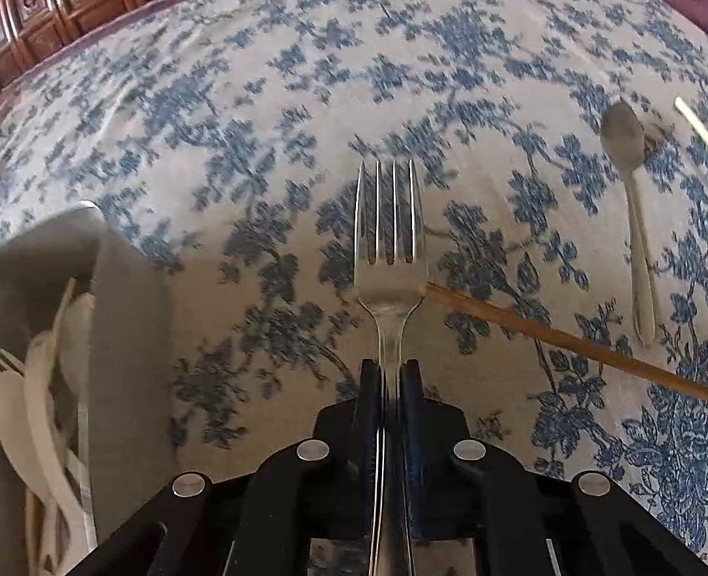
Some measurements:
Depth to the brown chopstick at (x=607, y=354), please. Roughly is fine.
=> About 14 cm from the camera.
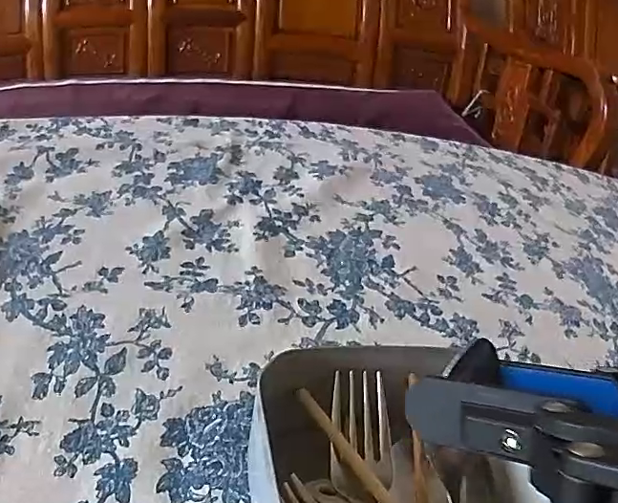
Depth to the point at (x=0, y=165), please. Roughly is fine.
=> About 47 cm from the camera.
